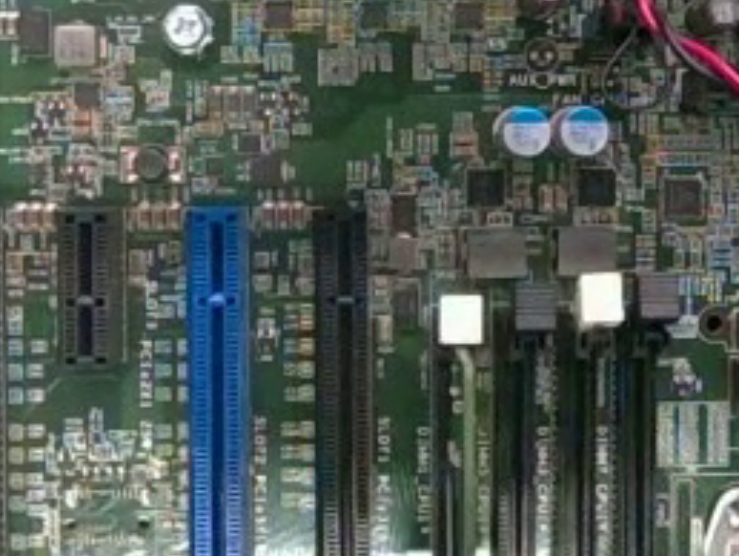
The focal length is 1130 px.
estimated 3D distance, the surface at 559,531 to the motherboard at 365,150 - 72 millimetres
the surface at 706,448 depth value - 194 millimetres
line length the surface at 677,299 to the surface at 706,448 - 34 millimetres
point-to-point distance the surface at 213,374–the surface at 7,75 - 60 millimetres
